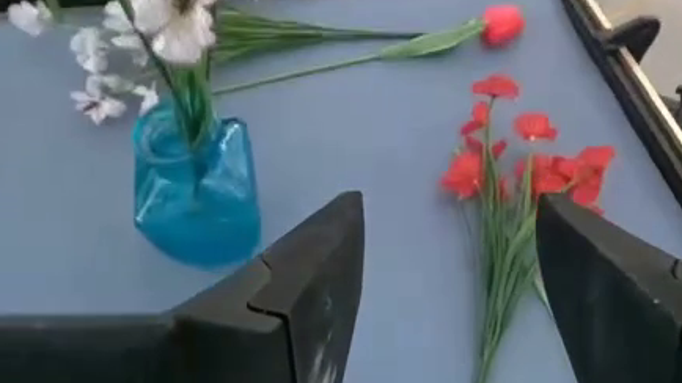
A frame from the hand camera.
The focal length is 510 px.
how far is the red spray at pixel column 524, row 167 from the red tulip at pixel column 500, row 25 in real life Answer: 16 centimetres
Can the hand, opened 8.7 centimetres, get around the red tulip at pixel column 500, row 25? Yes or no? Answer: Yes
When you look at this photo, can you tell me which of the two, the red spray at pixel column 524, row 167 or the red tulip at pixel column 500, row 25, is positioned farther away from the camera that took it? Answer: The red tulip
